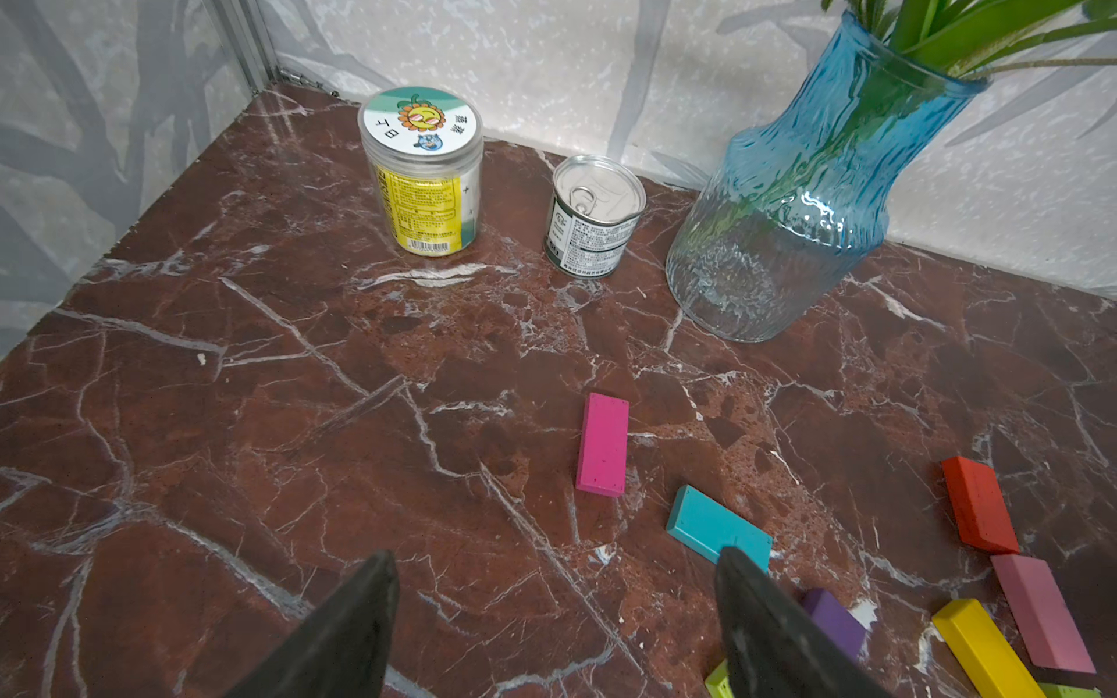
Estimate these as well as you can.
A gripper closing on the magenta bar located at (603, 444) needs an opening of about 3.1 centimetres.
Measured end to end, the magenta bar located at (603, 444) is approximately 6.2 centimetres.
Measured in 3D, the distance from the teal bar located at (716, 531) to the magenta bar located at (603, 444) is 8.5 centimetres.
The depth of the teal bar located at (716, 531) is 24.3 centimetres.
